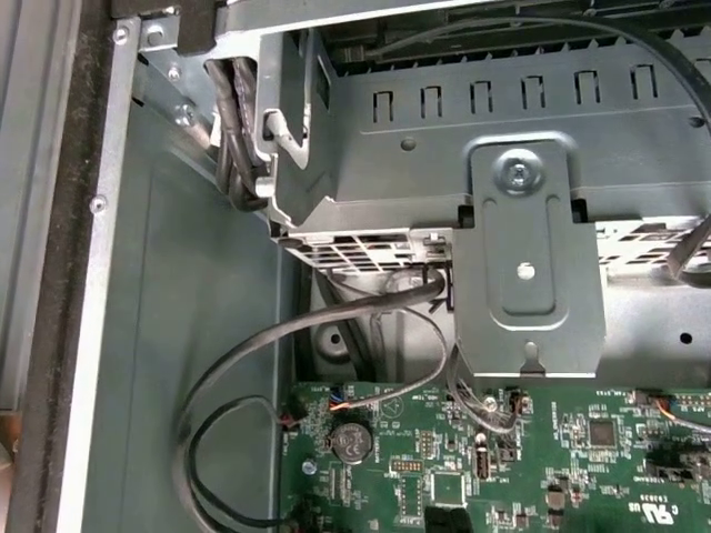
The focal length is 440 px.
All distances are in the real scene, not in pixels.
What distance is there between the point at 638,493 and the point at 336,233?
18.9cm

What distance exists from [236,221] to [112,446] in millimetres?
106

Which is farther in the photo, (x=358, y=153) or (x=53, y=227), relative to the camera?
(x=358, y=153)

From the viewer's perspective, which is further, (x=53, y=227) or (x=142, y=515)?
(x=142, y=515)

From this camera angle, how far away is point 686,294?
22.8 centimetres

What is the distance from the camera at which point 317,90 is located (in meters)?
0.143

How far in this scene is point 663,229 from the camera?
0.505ft

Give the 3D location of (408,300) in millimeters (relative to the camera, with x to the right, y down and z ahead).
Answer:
(18, 10, 154)

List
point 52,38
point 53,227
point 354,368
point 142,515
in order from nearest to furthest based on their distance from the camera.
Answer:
point 53,227 → point 142,515 → point 354,368 → point 52,38

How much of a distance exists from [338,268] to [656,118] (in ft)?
0.484

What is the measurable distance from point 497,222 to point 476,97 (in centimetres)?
4.7

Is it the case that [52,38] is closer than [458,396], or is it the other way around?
[458,396]

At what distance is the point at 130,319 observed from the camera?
0.413 ft

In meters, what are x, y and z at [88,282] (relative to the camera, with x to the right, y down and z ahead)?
(-0.063, 0.003, 0.102)

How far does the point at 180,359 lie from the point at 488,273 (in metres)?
0.110

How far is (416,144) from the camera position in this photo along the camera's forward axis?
0.158m

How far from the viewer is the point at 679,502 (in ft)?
0.660

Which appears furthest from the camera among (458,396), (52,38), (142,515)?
(52,38)

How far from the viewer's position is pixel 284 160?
4.47 inches

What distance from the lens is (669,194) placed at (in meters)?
0.145

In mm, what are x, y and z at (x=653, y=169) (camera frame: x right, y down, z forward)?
(100, -35, 147)

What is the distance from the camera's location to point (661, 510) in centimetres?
20.2

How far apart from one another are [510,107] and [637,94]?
0.043m
